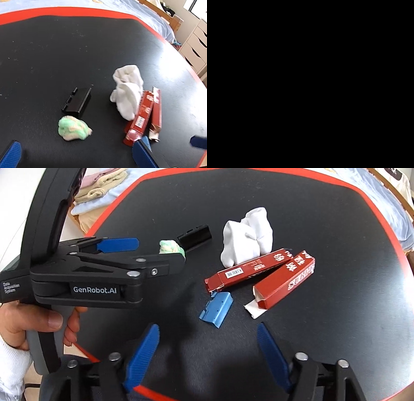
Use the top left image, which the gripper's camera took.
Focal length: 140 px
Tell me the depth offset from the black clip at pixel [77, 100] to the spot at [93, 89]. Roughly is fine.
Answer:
About 4 cm.
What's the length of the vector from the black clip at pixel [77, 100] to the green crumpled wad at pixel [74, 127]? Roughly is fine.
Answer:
About 4 cm.
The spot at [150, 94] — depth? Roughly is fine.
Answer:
About 21 cm.
